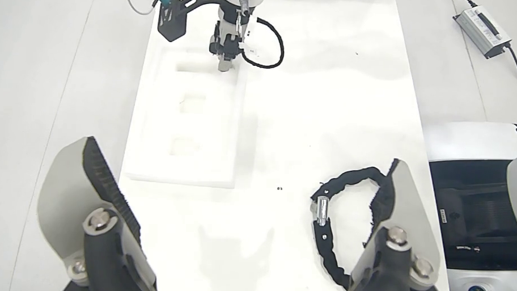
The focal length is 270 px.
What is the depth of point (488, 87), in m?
1.28
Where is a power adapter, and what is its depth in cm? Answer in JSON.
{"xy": [477, 22], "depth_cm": 132.9}
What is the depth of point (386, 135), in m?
0.54
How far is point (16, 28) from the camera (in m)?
1.41
